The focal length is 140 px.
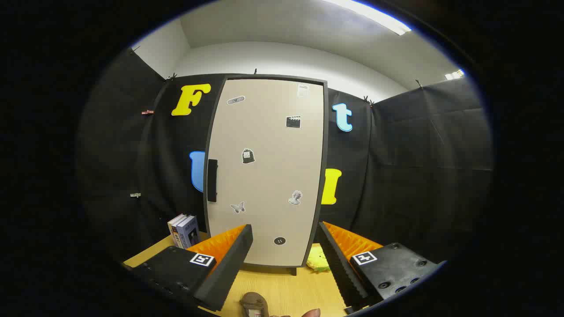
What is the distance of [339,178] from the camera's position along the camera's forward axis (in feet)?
3.407

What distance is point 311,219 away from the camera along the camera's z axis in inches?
16.65

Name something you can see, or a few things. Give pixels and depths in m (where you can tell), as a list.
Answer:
- person (311, 312)
- shoe cabinet (268, 171): 0.416 m
- dark handle (212, 180)
- wooden tabletop (286, 285)

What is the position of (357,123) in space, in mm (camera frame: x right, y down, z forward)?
(592, -385, 1046)

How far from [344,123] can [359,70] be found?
84.6 cm

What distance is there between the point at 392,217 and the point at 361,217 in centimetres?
29.6

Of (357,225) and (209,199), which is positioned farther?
(357,225)

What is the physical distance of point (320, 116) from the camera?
0.433 m

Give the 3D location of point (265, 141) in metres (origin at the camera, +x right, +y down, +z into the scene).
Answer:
(-0.057, -0.078, 0.417)

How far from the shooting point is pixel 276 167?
0.418 meters

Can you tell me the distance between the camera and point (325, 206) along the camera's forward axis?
1.036 metres

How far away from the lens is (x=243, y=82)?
41.4cm

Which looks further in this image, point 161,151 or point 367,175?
point 367,175

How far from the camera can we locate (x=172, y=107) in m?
0.785

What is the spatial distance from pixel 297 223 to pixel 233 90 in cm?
54.7

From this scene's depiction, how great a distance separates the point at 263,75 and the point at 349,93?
97.8 cm

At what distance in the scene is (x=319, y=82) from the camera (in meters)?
0.429
